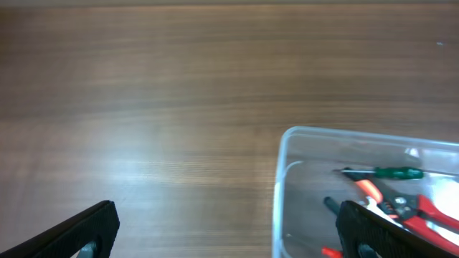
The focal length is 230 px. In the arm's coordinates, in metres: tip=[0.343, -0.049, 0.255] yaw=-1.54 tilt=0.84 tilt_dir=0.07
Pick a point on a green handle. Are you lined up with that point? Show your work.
Green handle: at (399, 173)
Spot straight below the gripper: (237, 219)
Offset right in the picture ≈ 0.240 m
Offset up in the picture ≈ 0.066 m
Picture right, in the arm's axes = (cos(yaw), sin(yaw)) = (cos(-1.54), sin(-1.54)) = (0.031, -1.000)
Picture up, in the arm's axes = (-sin(yaw), cos(yaw)) = (1.000, 0.031)
Move = offset right · picture right + offset up · picture up = 0.240 · (0.031, -1.000) + 0.066 · (1.000, 0.031) = (0.073, -0.238) m
New position = tip + move = (0.343, -0.049) + (0.073, -0.238) = (0.416, -0.287) m
Length of the move = √(0.073² + (-0.238)²) = 0.249 m
Lined up (within 0.02 m)? 0.249 ≥ 0.02, so no
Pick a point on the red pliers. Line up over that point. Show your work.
Red pliers: at (409, 208)
Spot straight below the gripper: (237, 219)
Offset right in the picture ≈ 0.245 m
Offset up in the picture ≈ 0.016 m
Picture right, in the arm's axes = (cos(yaw), sin(yaw)) = (cos(-1.54), sin(-1.54)) = (0.031, -1.000)
Picture up, in the arm's axes = (-sin(yaw), cos(yaw)) = (1.000, 0.031)
Move = offset right · picture right + offset up · picture up = 0.245 · (0.031, -1.000) + 0.016 · (1.000, 0.031) = (0.024, -0.245) m
New position = tip + move = (0.343, -0.049) + (0.024, -0.245) = (0.367, -0.294) m
Length of the move = √(0.024² + (-0.245)²) = 0.246 m
Lined up already (within 0.02 m)? 0.246 ≥ 0.02, so no
